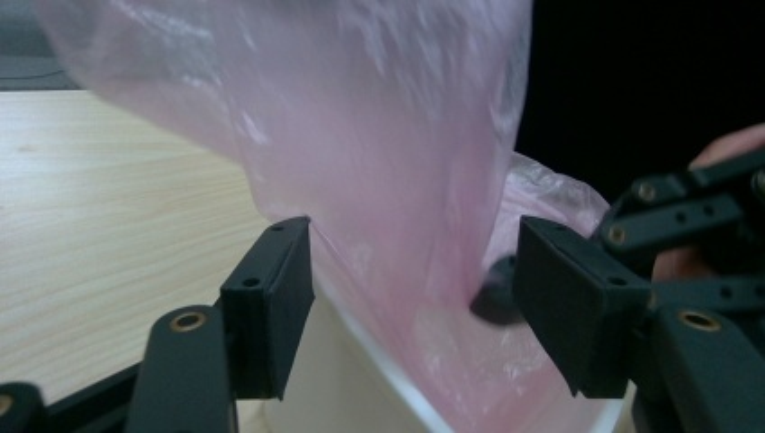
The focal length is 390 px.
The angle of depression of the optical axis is 38°.
